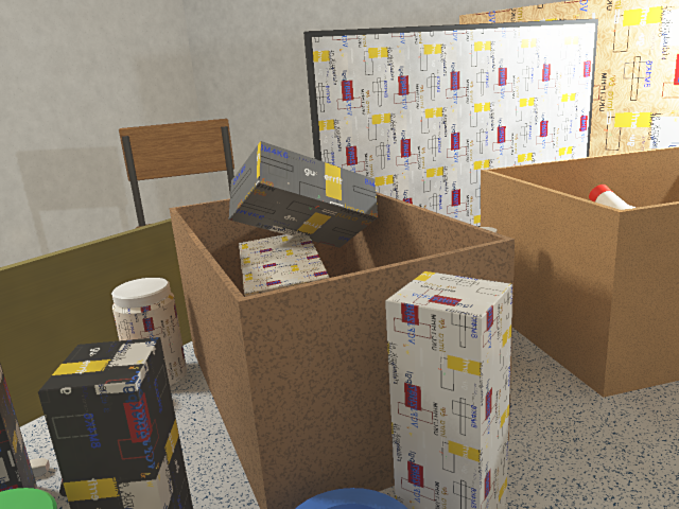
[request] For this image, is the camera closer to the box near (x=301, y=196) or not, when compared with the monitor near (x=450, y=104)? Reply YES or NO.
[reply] YES
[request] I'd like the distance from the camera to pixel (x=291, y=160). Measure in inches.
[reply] roughly 26.1 inches
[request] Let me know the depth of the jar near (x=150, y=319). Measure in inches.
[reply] roughly 27.0 inches
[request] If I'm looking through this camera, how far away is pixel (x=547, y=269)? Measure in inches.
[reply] roughly 27.9 inches
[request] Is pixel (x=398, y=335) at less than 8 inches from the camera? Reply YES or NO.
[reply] NO
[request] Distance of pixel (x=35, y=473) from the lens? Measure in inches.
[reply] roughly 22.5 inches
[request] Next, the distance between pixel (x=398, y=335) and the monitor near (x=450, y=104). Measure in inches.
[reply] roughly 25.3 inches
